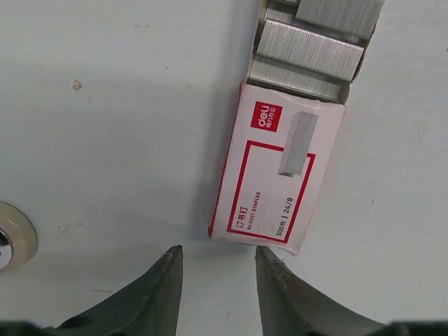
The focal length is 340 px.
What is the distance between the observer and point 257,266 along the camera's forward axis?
0.140 metres

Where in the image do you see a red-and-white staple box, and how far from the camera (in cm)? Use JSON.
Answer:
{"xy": [275, 172], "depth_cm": 13.0}

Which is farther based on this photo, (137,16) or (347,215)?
(347,215)

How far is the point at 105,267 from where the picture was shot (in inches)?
6.78

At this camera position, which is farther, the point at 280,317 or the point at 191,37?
the point at 191,37

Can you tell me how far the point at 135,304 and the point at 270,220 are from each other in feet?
0.227

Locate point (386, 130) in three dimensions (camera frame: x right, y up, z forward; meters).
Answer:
(0.063, 0.015, 0.130)

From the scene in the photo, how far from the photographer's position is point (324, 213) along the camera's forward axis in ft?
0.483

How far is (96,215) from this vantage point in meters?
0.159

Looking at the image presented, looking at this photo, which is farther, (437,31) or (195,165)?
(195,165)

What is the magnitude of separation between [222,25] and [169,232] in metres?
0.094

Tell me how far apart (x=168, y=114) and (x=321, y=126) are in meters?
0.060

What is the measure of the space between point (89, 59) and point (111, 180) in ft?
0.172

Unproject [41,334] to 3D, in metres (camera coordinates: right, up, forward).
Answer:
(-0.024, -0.022, 0.043)

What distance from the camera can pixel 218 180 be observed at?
0.478 feet

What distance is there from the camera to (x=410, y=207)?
143 mm

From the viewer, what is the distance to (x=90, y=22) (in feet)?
0.405

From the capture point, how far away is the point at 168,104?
0.439ft
